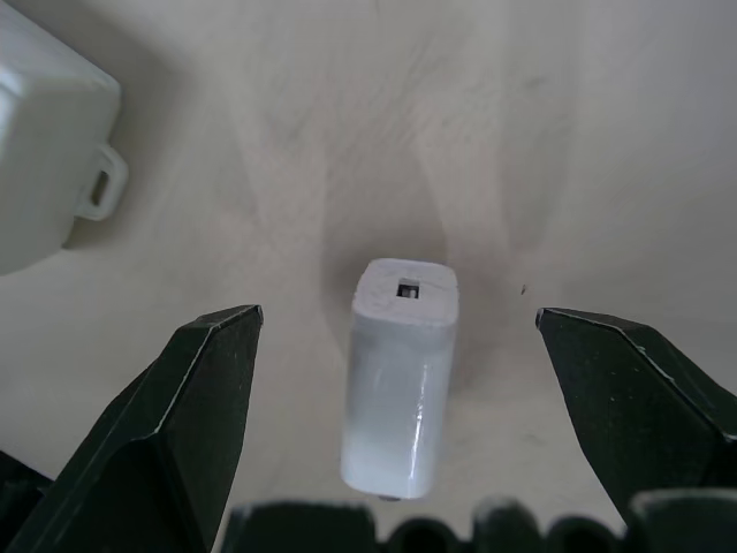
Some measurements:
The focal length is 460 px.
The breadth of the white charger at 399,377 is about 2 cm.
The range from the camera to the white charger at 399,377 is 9 cm.
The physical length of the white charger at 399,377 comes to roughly 5 cm.
